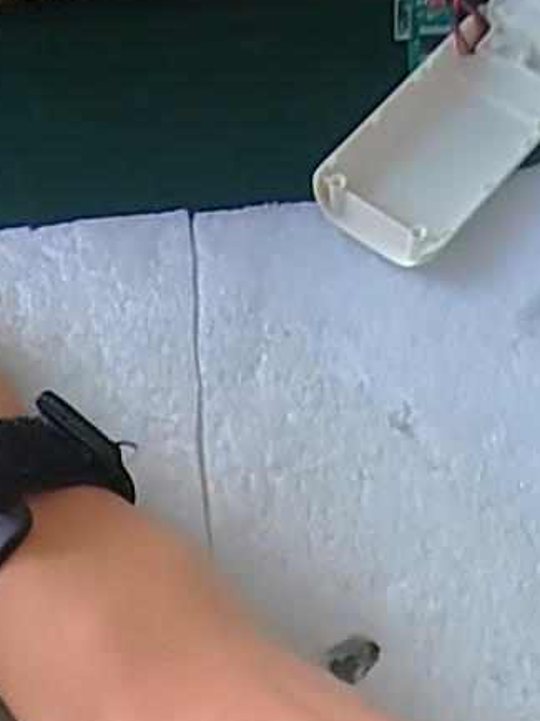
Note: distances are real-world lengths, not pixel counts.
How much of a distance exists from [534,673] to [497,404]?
73 mm

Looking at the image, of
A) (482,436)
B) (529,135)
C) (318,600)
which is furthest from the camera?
(529,135)

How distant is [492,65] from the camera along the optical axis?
30.3 cm

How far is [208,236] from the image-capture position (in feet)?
0.928

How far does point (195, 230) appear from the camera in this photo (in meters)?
0.284

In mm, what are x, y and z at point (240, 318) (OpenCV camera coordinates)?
(-8, -11, 267)

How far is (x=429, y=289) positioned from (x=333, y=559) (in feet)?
0.282

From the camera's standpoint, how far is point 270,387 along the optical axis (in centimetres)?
25.7

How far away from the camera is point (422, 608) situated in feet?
0.740

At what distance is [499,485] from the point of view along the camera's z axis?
243mm

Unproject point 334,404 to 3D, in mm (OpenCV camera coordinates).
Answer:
(18, 12, 254)

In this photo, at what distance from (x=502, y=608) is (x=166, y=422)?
100mm

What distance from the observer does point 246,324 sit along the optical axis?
266 millimetres

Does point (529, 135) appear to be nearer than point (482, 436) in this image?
No

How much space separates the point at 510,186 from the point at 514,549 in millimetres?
112

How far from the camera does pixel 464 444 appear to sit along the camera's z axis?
24.9 centimetres

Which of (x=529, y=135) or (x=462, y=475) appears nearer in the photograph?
(x=462, y=475)

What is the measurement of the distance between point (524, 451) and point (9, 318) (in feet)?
0.479

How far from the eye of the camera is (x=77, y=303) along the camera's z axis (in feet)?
0.881

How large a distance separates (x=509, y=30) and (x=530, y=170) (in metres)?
0.048

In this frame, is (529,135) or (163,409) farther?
(529,135)

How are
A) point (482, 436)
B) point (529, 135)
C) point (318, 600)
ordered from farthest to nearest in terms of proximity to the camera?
point (529, 135)
point (482, 436)
point (318, 600)

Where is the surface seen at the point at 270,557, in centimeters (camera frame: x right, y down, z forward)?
(0.0, 5.0, 23.1)
